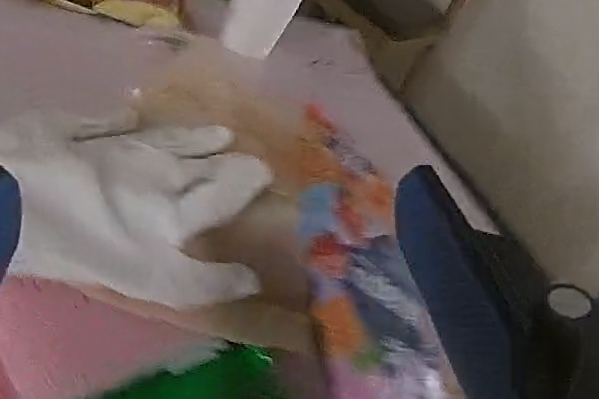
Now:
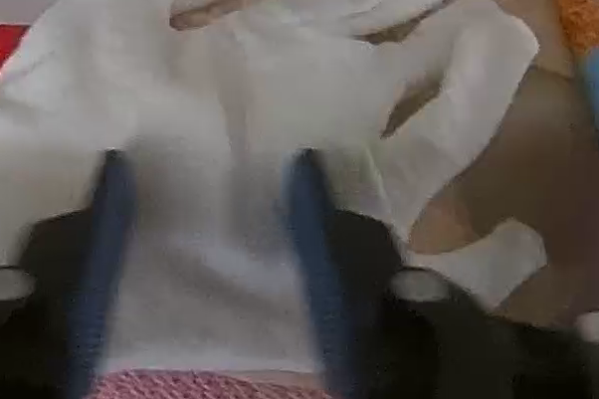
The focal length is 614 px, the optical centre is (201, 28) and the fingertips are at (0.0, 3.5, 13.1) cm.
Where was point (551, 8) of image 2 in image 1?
[299, 164]
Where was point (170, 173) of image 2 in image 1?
[63, 197]
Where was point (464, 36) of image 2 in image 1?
[226, 164]
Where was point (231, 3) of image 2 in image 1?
[105, 136]
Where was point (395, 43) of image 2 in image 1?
[191, 160]
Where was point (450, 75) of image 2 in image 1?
[215, 178]
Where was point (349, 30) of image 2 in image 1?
[169, 150]
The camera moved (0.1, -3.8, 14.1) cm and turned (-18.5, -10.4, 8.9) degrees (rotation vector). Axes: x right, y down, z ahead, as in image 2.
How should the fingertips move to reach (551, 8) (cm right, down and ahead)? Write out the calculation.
Match in image 1: (299, 164)
Lens distortion: too large to triangulate
Depth by eye ≈ 17.8 cm
Right of the camera ≈ 11.5 cm
Down from the camera ≈ -0.7 cm
Offset = (right, down, depth) − fingertips = (11.5, -0.7, 17.8) − (0.0, 3.5, 13.1) = (11.5, -4.2, 4.7) cm
Would closing now pinch that exact spot? no
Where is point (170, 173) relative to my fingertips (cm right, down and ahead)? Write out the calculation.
Match in image 1: (63, 197)
Lens distortion: small
With the camera's turn undone = (63, 197) rotated by (18.5, 10.4, -8.9) degrees = (191, 3)
Shift in y = 3 − 173 = -170 px
Pixels from centre = 3 − 28 = -25 px
Depth = (focal length × move down − pixels from centre × move ahead) / shift = (614 × (-3.8) − (-25) × 14.1) / (-170) = (-2333.2 − (-352.5)) / (-170) = -1980.7 / (-170) = 11.7 cm
Right of the camera = (x − centre x) × depth / focal length = (170 − 201) × 11.7 / 614 = -0.6 cm
Down from the camera = (y − centre y) × depth / focal length = (173 − 28) × 11.7 / 614 = 2.8 cm
Offset = (right, down, depth) − fingertips = (-0.6, 2.8, 11.7) − (0.0, 3.5, 13.1) = (-0.6, -0.7, -1.4) cm
Would closing now pinch that exact spot? maybe
